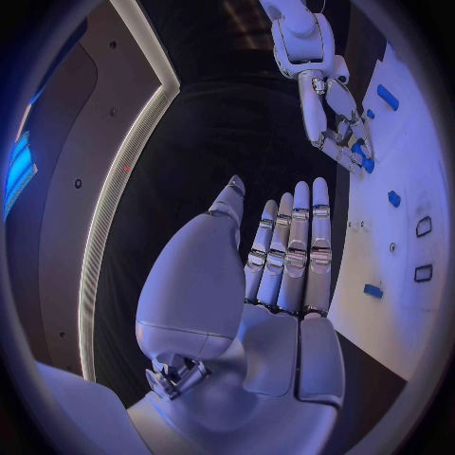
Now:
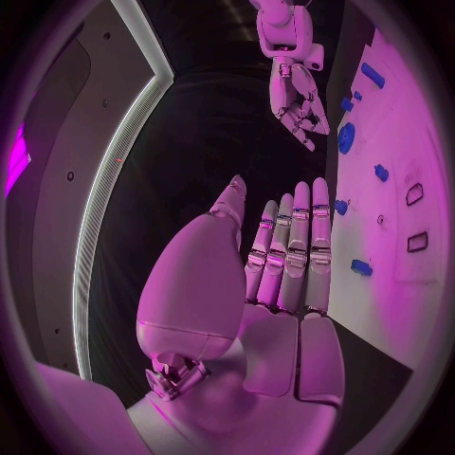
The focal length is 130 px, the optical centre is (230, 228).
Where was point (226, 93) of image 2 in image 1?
[232, 103]
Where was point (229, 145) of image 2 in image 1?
[237, 156]
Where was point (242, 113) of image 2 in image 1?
[249, 123]
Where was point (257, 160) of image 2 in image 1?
[265, 171]
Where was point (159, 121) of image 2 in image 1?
[166, 131]
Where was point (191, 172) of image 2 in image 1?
[199, 183]
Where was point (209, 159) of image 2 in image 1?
[218, 170]
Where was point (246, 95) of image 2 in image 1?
[253, 105]
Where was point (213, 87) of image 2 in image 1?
[220, 97]
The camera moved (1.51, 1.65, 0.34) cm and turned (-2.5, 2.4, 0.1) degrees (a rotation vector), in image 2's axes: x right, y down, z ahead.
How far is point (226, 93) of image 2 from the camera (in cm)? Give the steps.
Same point in image 1: (232, 103)
Lens distortion: small
Without the rotation = (232, 103) rotated by (2.5, -2.4, -0.1) degrees = (226, 92)
Shift in y = 92 - 93 = -1 px, too small to triangulate
Depth ≈ 74.2 cm
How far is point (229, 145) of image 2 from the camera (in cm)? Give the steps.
Same point in image 1: (237, 156)
Lens distortion: too large to triangulate
Depth ≈ 65.6 cm
